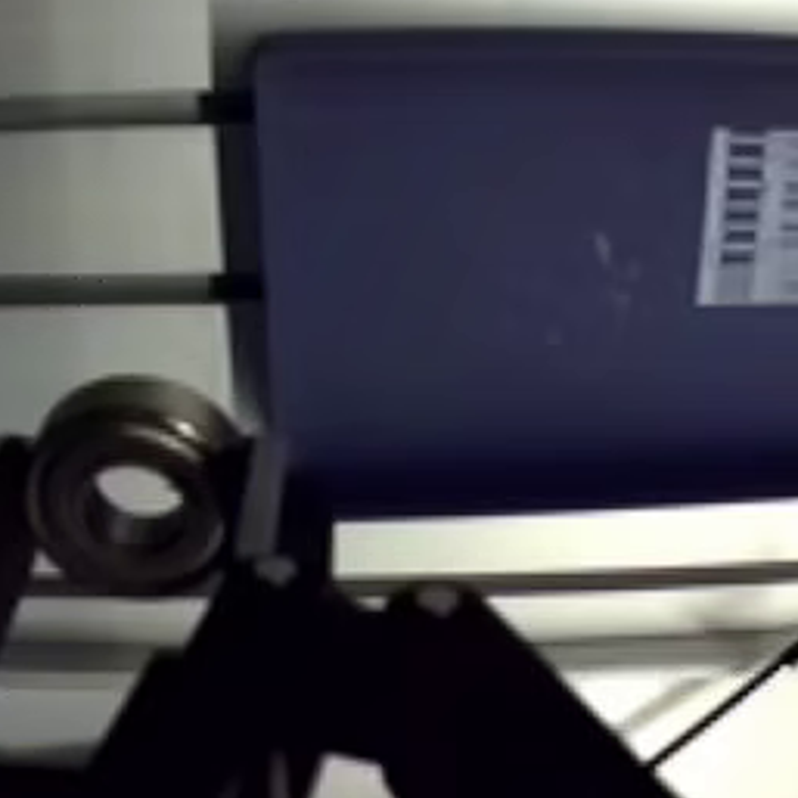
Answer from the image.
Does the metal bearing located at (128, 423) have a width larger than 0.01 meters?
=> yep
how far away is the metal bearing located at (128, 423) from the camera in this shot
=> 0.168 meters
